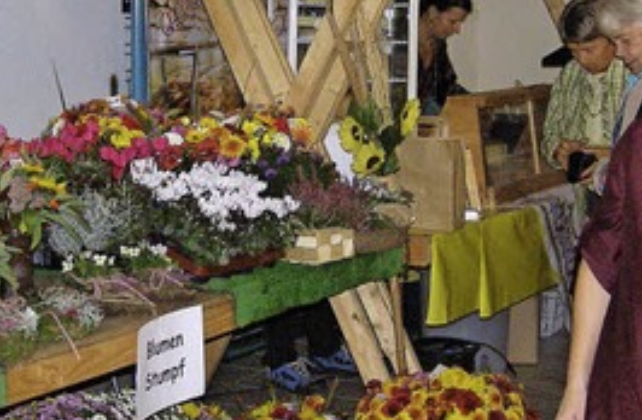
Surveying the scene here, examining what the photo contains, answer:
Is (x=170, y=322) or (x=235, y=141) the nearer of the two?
(x=170, y=322)

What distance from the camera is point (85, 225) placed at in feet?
16.4

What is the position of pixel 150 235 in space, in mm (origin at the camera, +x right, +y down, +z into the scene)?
(-493, 73, 5252)

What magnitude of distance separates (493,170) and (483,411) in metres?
3.03

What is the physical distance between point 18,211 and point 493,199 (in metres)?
3.74

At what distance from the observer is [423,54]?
9472mm

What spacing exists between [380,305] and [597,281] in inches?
129

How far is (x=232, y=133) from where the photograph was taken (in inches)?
226

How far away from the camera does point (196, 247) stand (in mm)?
5199

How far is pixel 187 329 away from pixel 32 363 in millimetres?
644

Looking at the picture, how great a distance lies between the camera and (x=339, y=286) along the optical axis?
5.93 metres

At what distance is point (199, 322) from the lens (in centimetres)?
475

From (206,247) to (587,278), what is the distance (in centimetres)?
190

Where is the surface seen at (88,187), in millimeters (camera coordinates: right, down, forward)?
(-664, -65, 5166)

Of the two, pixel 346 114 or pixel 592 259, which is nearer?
pixel 592 259

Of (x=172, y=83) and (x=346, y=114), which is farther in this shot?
(x=172, y=83)

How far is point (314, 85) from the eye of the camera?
656cm

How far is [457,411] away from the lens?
19.3 ft

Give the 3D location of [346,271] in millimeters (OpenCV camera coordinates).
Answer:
(83, 201, 5966)

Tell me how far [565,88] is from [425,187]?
69.3 inches

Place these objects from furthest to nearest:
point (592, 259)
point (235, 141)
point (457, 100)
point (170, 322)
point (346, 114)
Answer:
1. point (457, 100)
2. point (346, 114)
3. point (235, 141)
4. point (170, 322)
5. point (592, 259)

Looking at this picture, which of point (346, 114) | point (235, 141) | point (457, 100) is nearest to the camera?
point (235, 141)

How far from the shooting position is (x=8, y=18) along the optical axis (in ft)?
24.1
